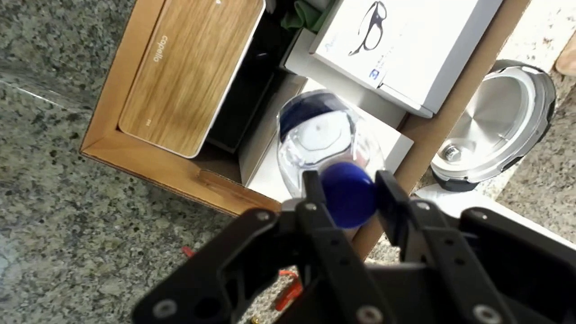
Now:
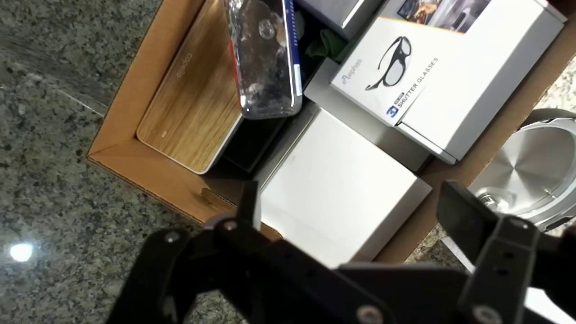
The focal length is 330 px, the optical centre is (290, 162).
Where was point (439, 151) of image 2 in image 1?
[418, 107]
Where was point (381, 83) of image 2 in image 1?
[362, 47]
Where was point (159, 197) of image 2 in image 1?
[162, 183]
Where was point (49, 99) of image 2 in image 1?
[10, 99]
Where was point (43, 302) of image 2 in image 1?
[34, 314]
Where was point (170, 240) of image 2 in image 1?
on the gripper
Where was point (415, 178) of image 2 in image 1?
[399, 134]
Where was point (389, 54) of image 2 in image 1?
[367, 19]
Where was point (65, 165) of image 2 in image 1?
[40, 168]
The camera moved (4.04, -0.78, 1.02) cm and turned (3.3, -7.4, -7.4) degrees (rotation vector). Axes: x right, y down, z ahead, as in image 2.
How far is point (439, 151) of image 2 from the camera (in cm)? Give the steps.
Match in image 1: (418, 107)
Lens distortion: small
Corrected for the turn = (418, 107) rotated by (-3.3, 7.4, 7.4) degrees = (474, 144)
Parallax in x = 474 - 439 = 35 px
Pixels from centre = 474 - 290 = 184 px
Depth = (focal length * move right - pixels from centre * move ahead) / parallax = (330 * 4.04 - 184 * 1.02) / 35 = (1333.2 - 187.68) / 35 = 1145.52 / 35 = 32.7 cm
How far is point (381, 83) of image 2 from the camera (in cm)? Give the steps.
Match in image 1: (362, 47)
Lens distortion: small
Corrected for the turn = (362, 47) rotated by (-3.3, 7.4, 7.4) degrees = (420, 77)
Parallax in x = 420 - 381 = 39 px
Pixels from centre = 420 - 290 = 130 px
Depth = (focal length * move right - pixels from centre * move ahead) / parallax = (330 * 4.04 - 130 * 1.02) / 39 = (1333.2 - 132.6) / 39 = 1200.6 / 39 = 30.8 cm
